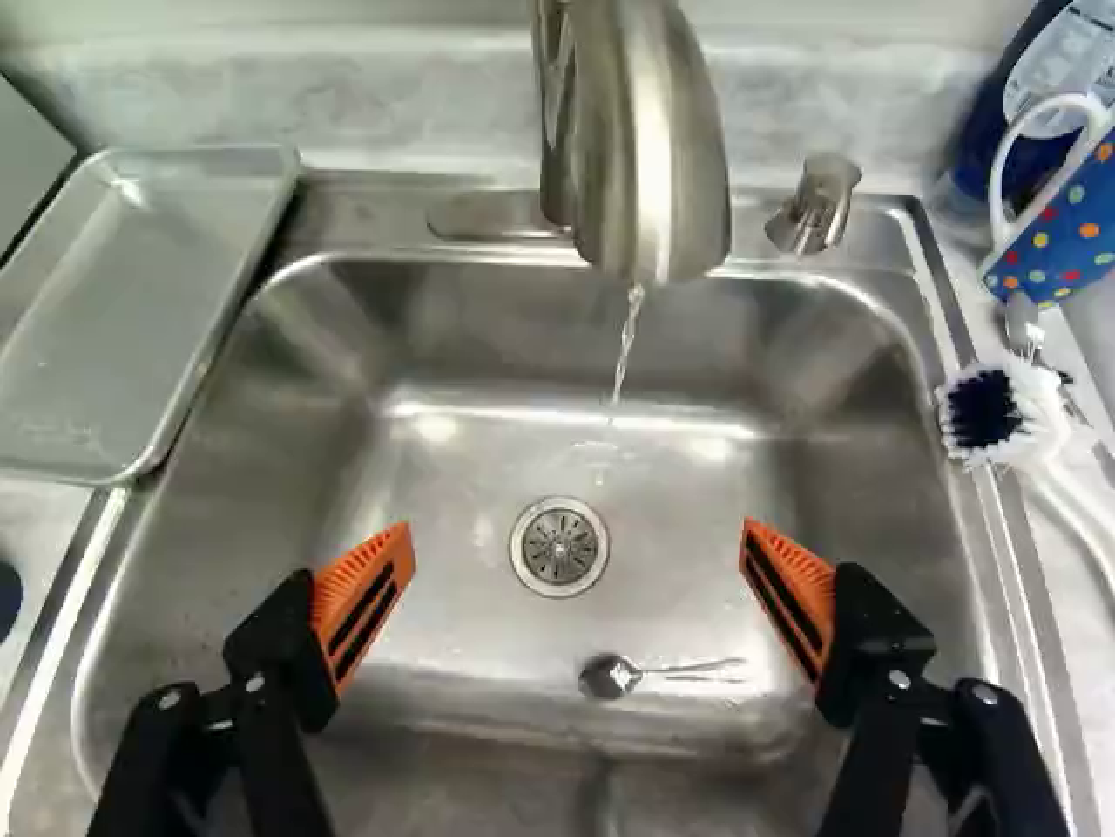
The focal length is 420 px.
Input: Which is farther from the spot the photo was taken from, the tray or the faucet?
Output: the tray
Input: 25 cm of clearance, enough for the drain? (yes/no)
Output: yes
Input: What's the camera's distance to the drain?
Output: roughly 47.8 cm
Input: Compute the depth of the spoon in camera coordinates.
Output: roughly 42.7 cm
